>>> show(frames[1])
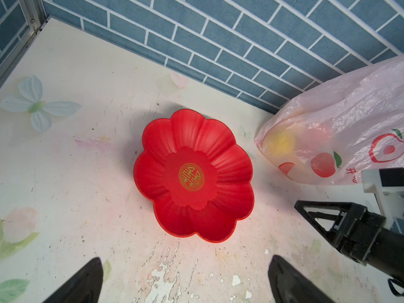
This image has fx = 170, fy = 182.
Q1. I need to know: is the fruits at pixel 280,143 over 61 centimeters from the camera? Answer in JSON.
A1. {"estimate": false}

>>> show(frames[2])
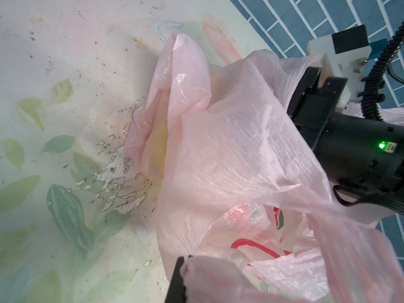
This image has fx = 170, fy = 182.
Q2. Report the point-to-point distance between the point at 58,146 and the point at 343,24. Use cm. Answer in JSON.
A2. {"estimate_cm": 73.2}

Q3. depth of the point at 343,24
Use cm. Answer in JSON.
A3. {"estimate_cm": 54.7}

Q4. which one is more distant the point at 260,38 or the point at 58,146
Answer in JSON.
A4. {"estimate": "point at 260,38"}

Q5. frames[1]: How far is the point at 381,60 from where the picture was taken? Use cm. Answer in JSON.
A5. {"estimate_cm": 49.3}

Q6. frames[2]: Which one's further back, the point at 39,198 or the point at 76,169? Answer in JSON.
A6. {"estimate": "point at 76,169"}

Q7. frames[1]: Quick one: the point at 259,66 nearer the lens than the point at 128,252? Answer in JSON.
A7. {"estimate": false}

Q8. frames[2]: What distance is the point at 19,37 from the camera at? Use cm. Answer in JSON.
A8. {"estimate_cm": 16.1}

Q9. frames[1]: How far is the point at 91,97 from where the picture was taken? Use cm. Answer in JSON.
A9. {"estimate_cm": 34.7}

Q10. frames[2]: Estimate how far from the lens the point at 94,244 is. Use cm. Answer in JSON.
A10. {"estimate_cm": 14.7}

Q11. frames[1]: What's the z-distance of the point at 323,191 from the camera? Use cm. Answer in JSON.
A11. {"estimate_cm": 57.4}

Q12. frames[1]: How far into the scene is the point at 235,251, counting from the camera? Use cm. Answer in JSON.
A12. {"estimate_cm": 35.4}

